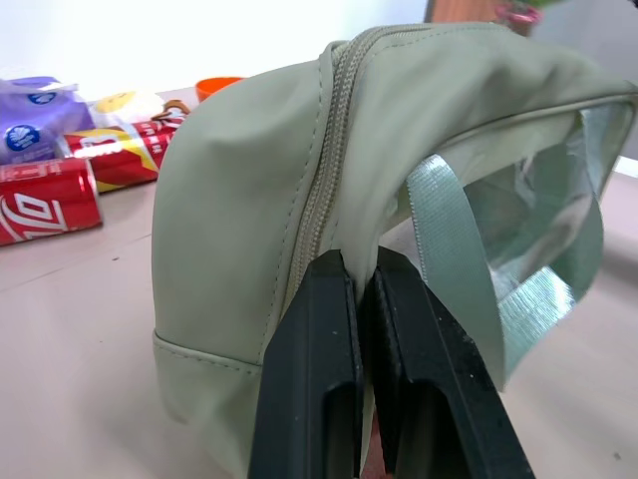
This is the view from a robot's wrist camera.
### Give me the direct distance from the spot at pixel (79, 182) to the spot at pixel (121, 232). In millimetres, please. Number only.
51

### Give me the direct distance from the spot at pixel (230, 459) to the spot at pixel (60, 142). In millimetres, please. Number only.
332

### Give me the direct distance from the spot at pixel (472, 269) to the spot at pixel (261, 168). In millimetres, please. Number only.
59

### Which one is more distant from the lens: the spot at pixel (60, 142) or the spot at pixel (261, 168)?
spot at pixel (60, 142)

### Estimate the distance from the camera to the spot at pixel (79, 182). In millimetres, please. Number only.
299

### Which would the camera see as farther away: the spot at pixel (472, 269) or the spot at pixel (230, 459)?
spot at pixel (230, 459)

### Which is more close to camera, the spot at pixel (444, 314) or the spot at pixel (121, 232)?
spot at pixel (444, 314)

